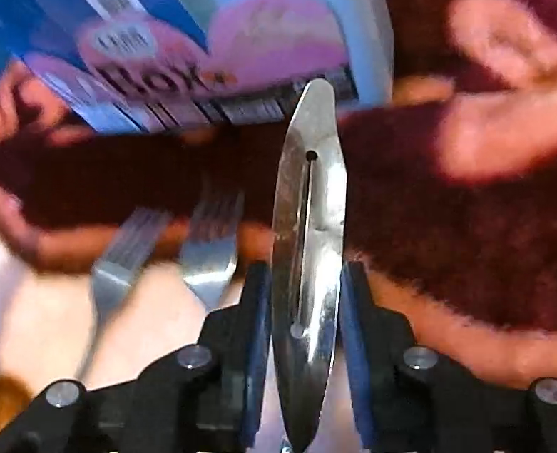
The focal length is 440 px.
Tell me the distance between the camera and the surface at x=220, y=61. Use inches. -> 6.4 in.
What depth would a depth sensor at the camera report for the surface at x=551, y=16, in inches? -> 6.6 in.
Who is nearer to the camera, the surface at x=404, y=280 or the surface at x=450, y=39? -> The surface at x=404, y=280.
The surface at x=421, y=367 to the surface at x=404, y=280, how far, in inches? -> 2.5 in.
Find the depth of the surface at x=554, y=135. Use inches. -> 5.4 in.
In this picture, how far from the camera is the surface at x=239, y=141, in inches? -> 7.7 in.
